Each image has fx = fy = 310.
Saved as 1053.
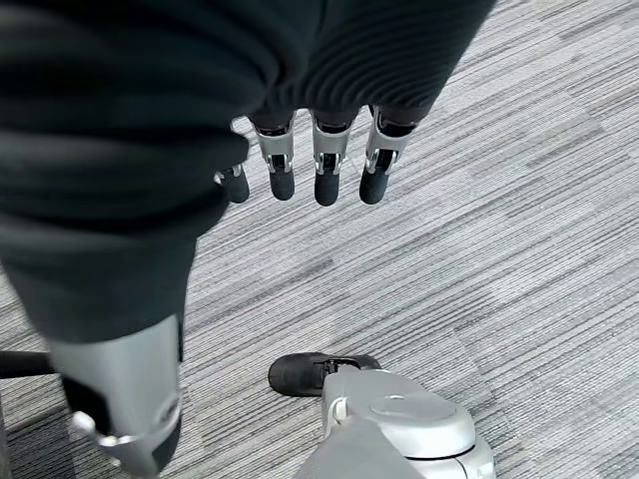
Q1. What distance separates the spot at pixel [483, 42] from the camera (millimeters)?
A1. 697 mm

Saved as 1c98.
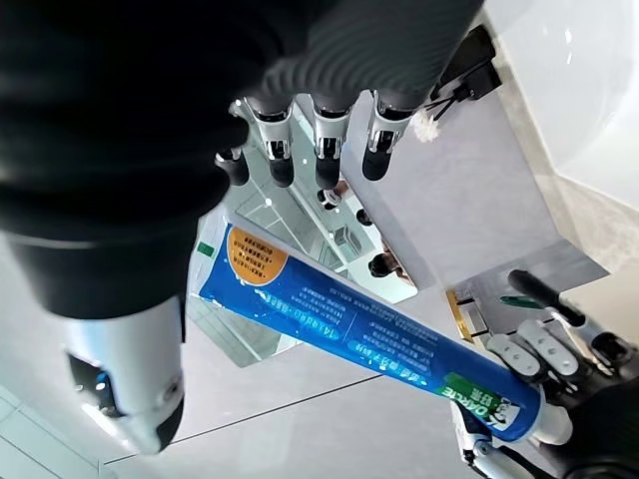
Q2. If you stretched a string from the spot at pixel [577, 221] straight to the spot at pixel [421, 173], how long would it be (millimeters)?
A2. 261 mm

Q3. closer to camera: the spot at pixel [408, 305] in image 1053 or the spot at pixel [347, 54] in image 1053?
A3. the spot at pixel [347, 54] in image 1053

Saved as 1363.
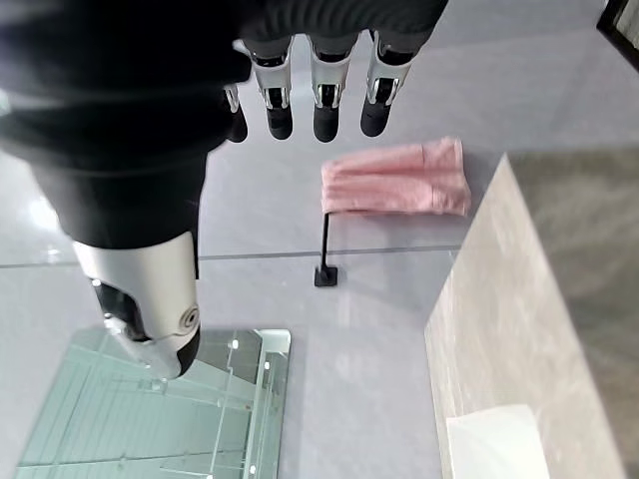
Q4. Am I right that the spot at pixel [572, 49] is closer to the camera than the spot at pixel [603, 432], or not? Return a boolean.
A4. false

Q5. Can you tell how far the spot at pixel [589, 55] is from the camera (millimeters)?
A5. 1018 mm

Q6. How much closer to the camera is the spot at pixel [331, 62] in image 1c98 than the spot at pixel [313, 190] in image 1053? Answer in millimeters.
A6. 535 mm

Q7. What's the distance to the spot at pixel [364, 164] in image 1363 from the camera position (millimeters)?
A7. 892 mm

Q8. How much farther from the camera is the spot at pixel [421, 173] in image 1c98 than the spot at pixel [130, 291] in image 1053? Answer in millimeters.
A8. 568 mm

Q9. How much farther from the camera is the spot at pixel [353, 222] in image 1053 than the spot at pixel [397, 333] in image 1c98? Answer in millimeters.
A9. 395 mm

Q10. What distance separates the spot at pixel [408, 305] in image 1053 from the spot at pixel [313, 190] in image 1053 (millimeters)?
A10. 275 mm

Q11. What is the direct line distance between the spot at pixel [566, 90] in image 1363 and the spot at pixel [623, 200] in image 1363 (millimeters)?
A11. 1204 mm

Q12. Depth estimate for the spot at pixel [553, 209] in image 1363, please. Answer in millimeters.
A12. 191 mm

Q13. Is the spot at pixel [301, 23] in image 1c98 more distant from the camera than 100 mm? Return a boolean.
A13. false

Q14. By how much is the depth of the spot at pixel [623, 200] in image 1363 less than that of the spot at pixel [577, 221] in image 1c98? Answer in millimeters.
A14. 311 mm

